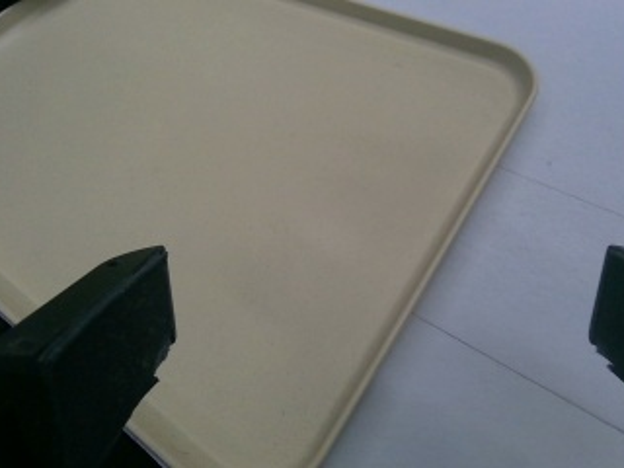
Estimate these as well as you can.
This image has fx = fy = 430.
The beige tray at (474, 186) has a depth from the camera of 8.5 in.
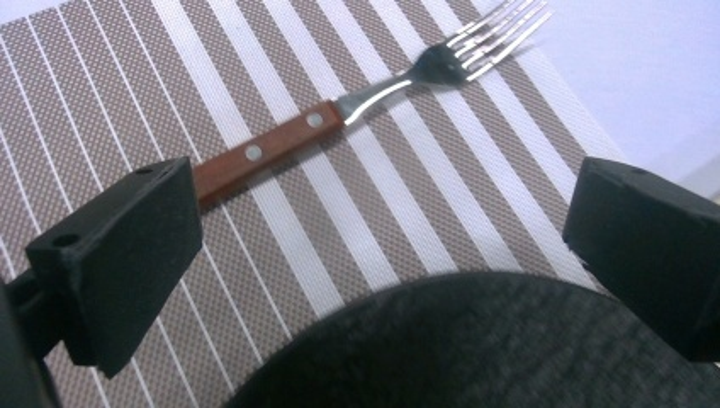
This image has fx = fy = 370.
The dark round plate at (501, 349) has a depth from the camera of 4.8 in.
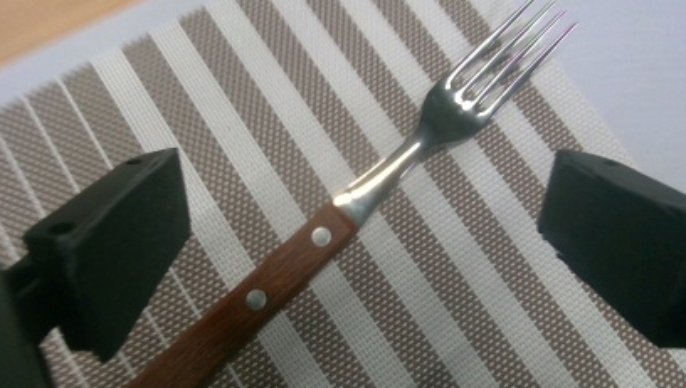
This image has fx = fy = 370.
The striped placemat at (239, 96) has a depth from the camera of 5.1 in.
